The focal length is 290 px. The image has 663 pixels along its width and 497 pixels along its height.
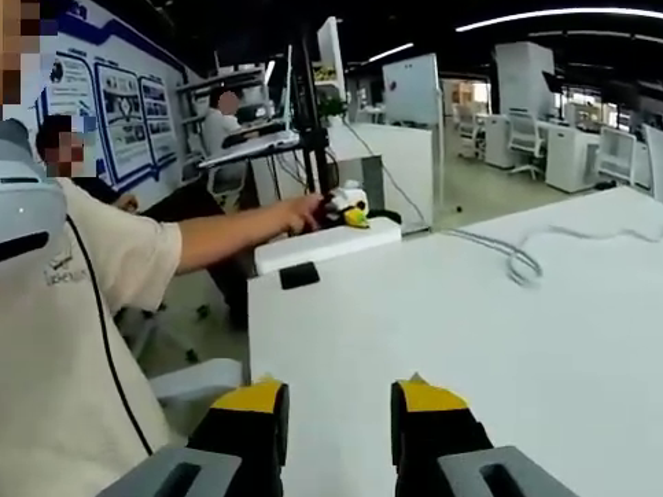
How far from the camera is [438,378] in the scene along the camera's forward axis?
209 mm

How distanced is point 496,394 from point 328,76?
3.248m

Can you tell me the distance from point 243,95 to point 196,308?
366.4 cm

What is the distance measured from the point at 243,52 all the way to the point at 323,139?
1.684 ft

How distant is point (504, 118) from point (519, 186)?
3.398ft

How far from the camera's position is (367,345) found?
255mm

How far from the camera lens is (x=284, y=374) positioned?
9.25 inches

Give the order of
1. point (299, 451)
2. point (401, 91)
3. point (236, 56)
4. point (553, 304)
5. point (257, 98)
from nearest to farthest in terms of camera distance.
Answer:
1. point (299, 451)
2. point (553, 304)
3. point (236, 56)
4. point (401, 91)
5. point (257, 98)

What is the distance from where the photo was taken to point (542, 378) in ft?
0.586

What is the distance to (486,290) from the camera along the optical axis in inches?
11.74

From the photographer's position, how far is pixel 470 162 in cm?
393.0

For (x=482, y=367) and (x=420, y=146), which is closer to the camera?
(x=482, y=367)

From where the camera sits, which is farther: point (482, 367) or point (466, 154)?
point (466, 154)

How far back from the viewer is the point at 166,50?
3161 millimetres

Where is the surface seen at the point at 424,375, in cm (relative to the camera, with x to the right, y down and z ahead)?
(7.7, 10.5, 21.4)

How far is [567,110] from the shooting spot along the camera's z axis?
3.431 m

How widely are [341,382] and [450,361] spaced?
0.315 feet

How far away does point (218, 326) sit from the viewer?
4.725ft

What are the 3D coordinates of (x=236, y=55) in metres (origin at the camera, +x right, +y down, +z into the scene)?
(-0.366, -0.737, 0.886)

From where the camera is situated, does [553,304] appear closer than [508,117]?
Yes

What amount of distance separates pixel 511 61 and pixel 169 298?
6.993 metres

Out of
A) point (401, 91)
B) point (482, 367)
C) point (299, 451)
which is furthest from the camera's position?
point (401, 91)

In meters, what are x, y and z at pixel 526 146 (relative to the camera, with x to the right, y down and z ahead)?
(2.391, -1.281, 2.826)
